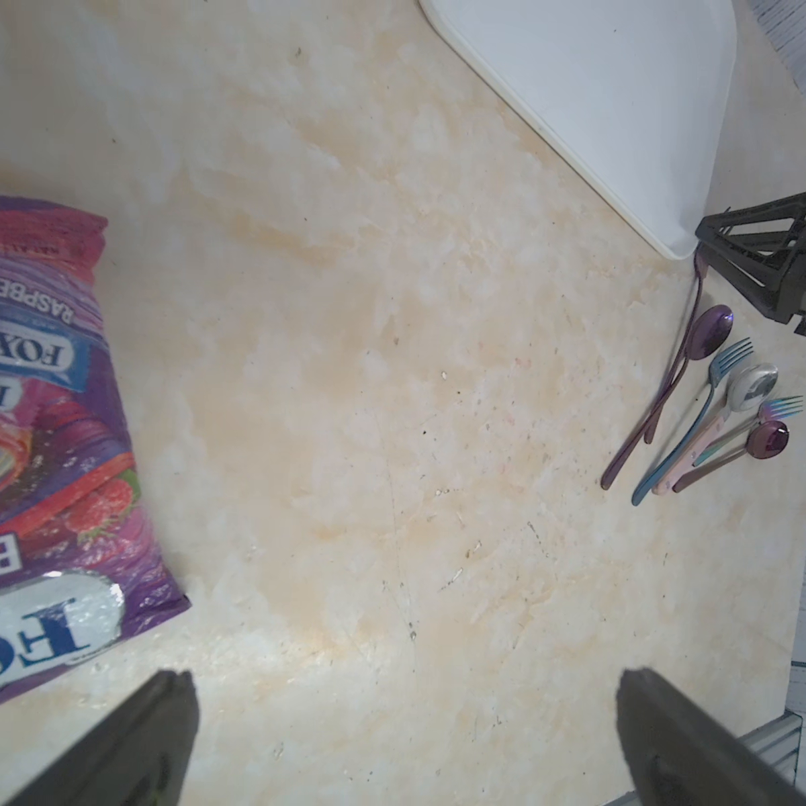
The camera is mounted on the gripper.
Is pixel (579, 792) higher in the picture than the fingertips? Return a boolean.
False
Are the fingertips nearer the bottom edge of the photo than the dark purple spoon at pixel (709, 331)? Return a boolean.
True
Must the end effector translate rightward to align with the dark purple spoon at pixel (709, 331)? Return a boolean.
True
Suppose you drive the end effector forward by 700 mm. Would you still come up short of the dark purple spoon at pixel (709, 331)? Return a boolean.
False
